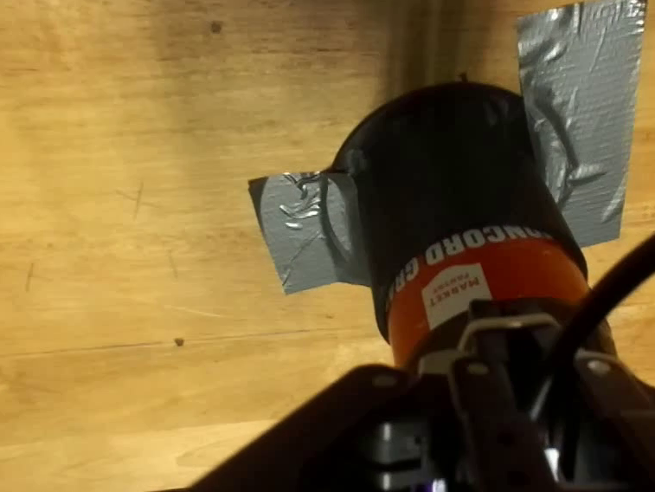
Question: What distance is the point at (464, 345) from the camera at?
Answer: That's 14.5 cm.

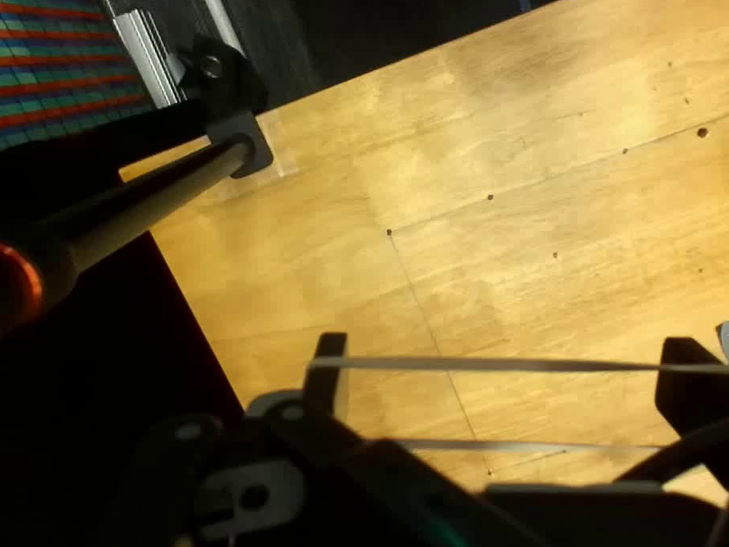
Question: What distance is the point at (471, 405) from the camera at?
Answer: That's 62.8 cm.

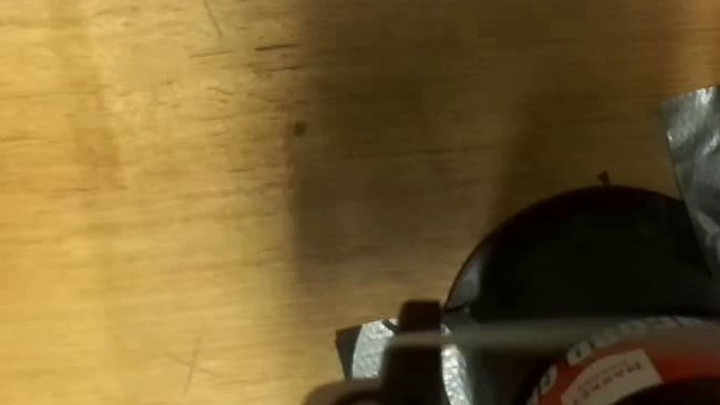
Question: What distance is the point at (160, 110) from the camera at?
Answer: That's 25.0 cm.

